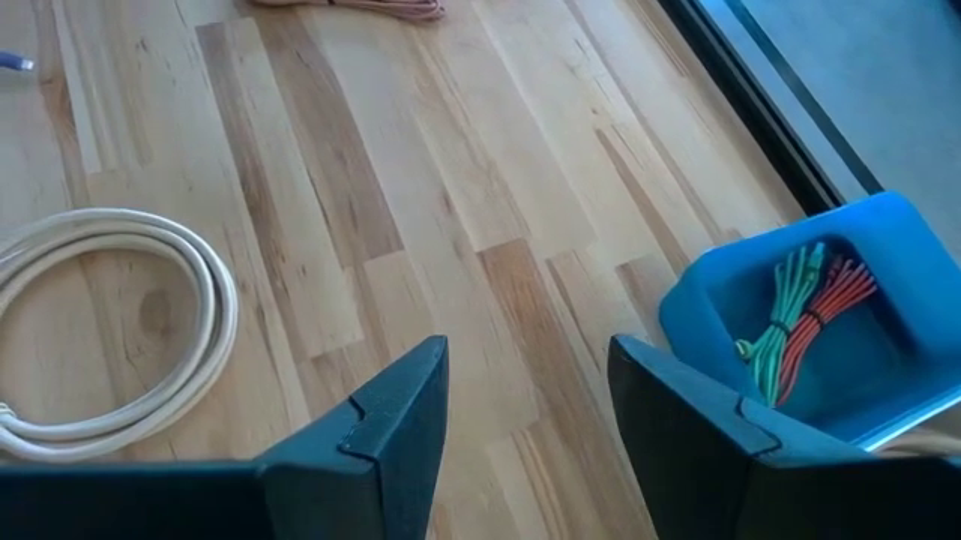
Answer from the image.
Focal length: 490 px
The gap between the jaw tips and the blue bin at (879, 377) is about 14.3 inches.
